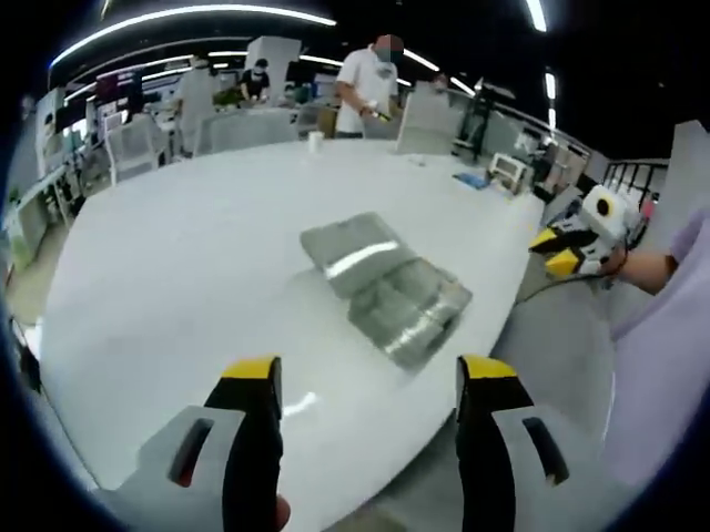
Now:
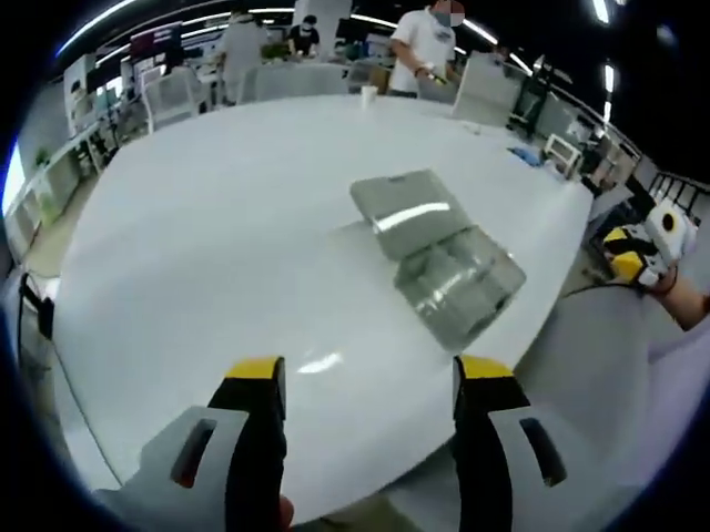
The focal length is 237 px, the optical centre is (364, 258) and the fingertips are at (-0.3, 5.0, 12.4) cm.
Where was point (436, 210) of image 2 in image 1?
[382, 250]
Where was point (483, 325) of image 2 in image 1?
[437, 343]
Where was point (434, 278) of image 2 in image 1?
[385, 309]
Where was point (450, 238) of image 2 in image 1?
[395, 271]
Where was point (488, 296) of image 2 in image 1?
[437, 318]
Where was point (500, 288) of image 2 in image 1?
[448, 309]
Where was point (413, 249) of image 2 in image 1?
[361, 286]
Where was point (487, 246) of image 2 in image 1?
[432, 273]
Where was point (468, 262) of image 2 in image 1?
[415, 290]
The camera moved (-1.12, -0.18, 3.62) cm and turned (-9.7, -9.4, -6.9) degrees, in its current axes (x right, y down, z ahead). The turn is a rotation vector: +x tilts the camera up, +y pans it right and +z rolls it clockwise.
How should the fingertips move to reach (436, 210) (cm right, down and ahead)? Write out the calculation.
Same point in image 1: (382, 250)
Lens distortion: too large to triangulate
Depth by eye ≈ 33.5 cm
Right of the camera ≈ 10.6 cm
Down from the camera ≈ -7.2 cm
Offset = (right, down, depth) - fingertips = (10.6, -7.2, 33.5) - (-0.3, 5.0, 12.4) = (10.9, -12.2, 21.1) cm
Between the fingers? no
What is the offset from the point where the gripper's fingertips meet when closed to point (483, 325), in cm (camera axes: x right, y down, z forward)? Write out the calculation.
Same point in image 1: (437, 343)
Lens distortion: too large to triangulate
Depth by eye ≈ 27.7 cm
Right of the camera ≈ 15.7 cm
Down from the camera ≈ 8.9 cm
Offset = (right, down, depth) - fingertips = (15.7, 8.9, 27.7) - (-0.3, 5.0, 12.4) = (16.0, 3.9, 15.3) cm
Between the fingers? no
